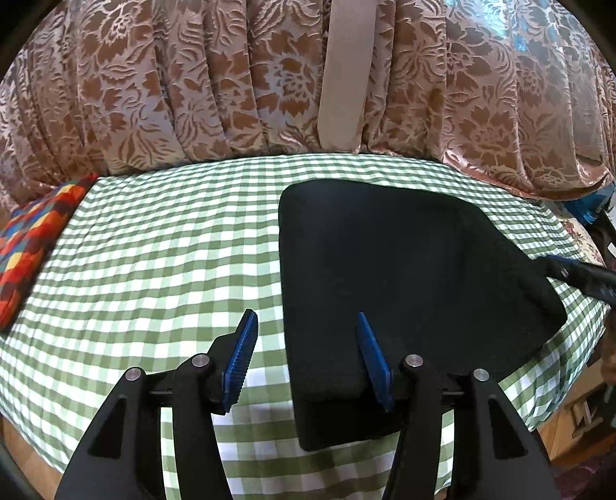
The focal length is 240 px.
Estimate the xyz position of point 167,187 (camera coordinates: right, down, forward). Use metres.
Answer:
(-0.267, -0.133, 0.380)

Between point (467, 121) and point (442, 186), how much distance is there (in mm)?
203

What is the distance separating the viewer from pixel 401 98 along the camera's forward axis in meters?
0.41

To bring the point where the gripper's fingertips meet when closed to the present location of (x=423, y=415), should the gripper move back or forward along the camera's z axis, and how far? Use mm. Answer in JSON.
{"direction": "back", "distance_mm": 81}

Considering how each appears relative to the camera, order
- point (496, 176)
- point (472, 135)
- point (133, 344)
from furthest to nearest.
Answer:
point (496, 176)
point (472, 135)
point (133, 344)

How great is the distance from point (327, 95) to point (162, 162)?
391 millimetres

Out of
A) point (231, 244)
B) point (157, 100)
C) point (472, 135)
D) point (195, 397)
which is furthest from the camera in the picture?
point (472, 135)

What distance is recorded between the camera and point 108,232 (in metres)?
0.29

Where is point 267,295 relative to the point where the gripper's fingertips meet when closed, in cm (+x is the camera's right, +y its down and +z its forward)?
(-3.8, 0.2, 9.0)

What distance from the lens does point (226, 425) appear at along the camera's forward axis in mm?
132

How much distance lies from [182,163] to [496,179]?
81.1cm

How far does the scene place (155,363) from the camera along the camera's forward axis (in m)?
0.16

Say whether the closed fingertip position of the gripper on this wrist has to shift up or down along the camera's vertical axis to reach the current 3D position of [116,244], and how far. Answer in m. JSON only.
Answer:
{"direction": "up", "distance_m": 0.054}

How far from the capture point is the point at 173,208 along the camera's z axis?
1.084 ft

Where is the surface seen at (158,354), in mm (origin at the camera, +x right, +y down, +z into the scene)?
(-131, 86, 166)

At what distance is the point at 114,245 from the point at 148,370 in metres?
0.22

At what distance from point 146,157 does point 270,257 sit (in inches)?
16.78

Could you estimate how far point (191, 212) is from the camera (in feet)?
1.04

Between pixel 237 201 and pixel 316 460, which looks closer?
pixel 316 460

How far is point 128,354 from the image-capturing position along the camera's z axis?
0.16 meters

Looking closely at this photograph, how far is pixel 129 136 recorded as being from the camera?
34.9 centimetres

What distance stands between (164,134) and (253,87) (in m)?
0.21

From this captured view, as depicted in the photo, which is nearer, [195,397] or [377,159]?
[195,397]

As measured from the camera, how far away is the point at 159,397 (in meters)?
0.06

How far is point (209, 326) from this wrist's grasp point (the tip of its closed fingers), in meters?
0.11

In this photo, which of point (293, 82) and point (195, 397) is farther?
point (293, 82)

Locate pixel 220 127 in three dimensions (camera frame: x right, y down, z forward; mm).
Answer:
(-175, -260, 401)
